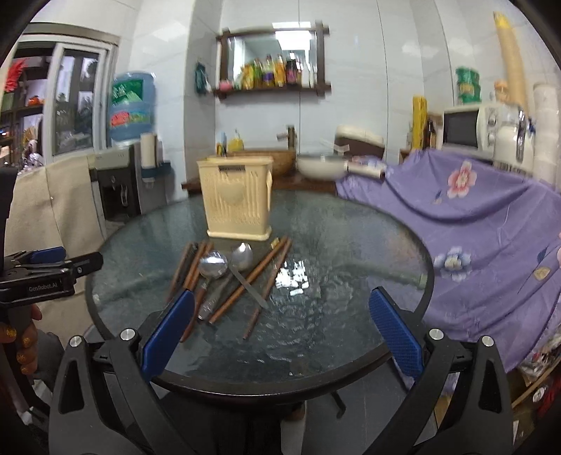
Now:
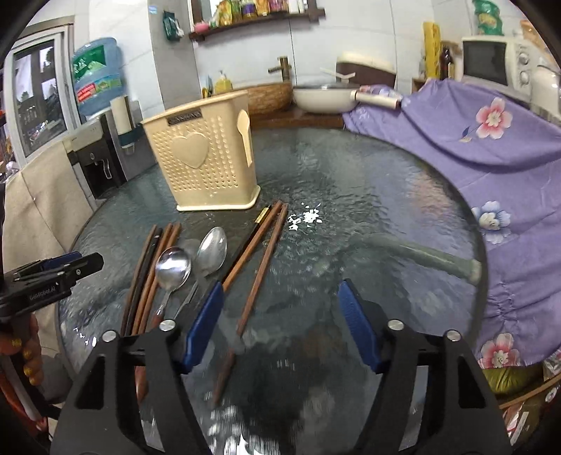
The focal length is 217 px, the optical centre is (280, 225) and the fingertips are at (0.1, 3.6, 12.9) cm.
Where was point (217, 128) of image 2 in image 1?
[253, 181]
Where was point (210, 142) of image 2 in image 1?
[247, 190]
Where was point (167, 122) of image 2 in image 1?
[218, 169]
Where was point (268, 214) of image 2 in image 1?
[278, 243]
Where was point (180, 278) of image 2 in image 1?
[219, 270]
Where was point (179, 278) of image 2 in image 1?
[219, 270]
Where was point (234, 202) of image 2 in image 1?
[254, 234]
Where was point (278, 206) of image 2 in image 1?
[285, 239]
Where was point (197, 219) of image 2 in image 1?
[223, 243]
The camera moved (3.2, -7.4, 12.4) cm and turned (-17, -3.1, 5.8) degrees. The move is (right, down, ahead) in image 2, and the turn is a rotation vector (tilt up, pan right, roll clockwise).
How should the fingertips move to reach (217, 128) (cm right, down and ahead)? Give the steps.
Same point in image 1: (253, 181)
Lens distortion: too large to triangulate
Estimated depth ≈ 23.1 cm
Right of the camera ≈ -7.5 cm
Down from the camera ≈ -11.5 cm
Offset = (right, down, depth) - fingertips = (-7.5, -11.5, 23.1) - (0.1, 3.6, 12.9) = (-7.6, -15.1, 10.2) cm
Is that point where the fingertips would close? no
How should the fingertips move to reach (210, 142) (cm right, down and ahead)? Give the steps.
Same point in image 1: (247, 190)
Lens distortion: too large to triangulate
Estimated depth ≈ 24.6 cm
Right of the camera ≈ -8.7 cm
Down from the camera ≈ -10.4 cm
Offset = (right, down, depth) - fingertips = (-8.7, -10.4, 24.6) - (0.1, 3.6, 12.9) = (-8.8, -14.0, 11.7) cm
Is that point where the fingertips would close? no
